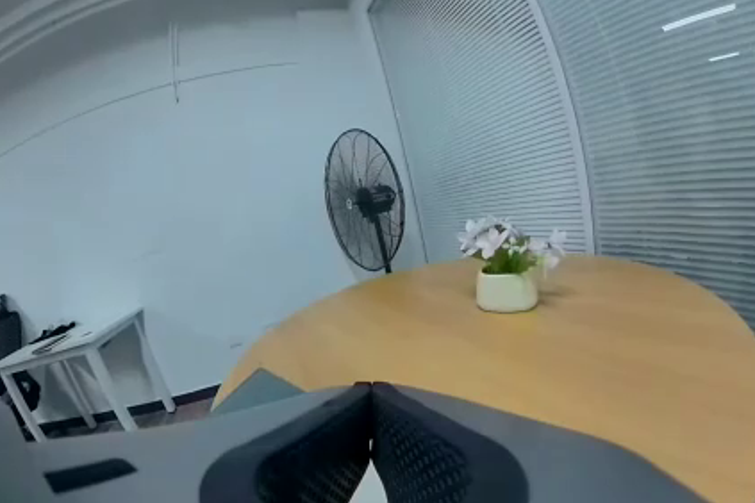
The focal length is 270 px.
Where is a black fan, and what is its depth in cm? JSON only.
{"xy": [363, 188], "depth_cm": 143.3}
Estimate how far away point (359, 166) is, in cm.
144.2
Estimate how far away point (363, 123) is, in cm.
173.5
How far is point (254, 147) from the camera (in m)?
1.56
